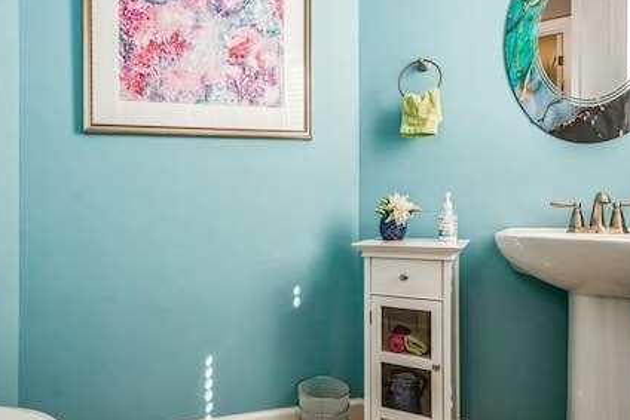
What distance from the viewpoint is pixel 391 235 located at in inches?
65.4

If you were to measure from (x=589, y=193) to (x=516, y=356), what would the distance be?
0.64 meters

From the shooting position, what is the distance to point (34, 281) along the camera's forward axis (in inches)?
58.5

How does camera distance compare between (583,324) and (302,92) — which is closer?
(583,324)

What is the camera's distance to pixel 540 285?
1.72m

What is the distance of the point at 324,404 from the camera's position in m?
1.74

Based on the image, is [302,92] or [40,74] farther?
[302,92]

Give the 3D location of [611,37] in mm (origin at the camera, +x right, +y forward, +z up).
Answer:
(977, 1599, 577)

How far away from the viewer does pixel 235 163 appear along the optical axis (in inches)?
68.6

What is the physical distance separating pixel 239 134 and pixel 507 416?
4.74 feet

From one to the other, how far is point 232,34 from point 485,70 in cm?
97

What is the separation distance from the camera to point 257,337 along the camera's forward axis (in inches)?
71.4

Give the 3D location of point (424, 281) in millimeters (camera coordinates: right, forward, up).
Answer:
(342, 1502, -226)

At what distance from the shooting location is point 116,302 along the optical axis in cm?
160

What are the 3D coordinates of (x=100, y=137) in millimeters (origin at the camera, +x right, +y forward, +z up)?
(-776, 1548, 263)

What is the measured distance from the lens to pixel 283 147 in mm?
1819

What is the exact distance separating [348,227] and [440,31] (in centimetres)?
87

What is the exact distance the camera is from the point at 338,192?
76.1 inches

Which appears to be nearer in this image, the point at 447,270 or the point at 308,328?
the point at 447,270

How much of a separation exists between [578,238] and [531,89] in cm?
66

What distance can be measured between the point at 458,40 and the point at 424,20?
16cm
